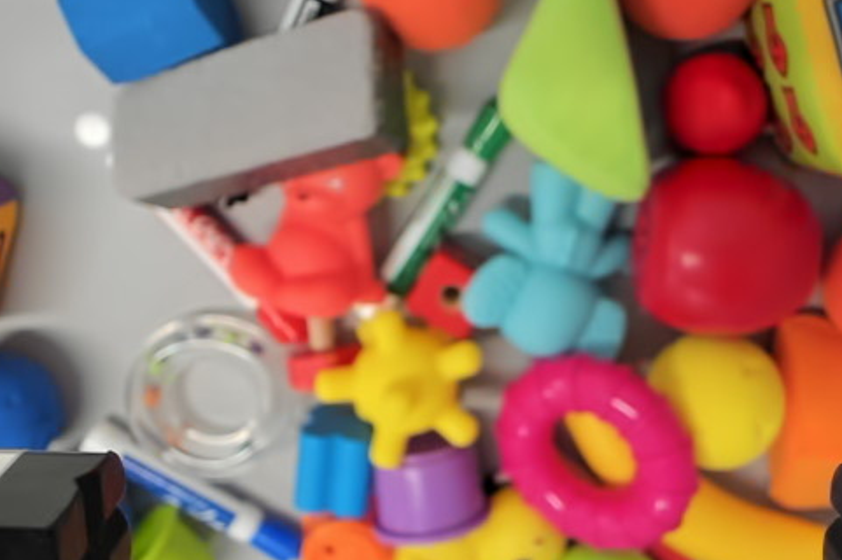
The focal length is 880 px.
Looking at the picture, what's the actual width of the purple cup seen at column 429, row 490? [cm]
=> 5.0 centimeters.
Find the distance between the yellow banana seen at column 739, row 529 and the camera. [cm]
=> 43.1 centimeters.
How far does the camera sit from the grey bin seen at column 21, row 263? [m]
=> 0.428 meters.
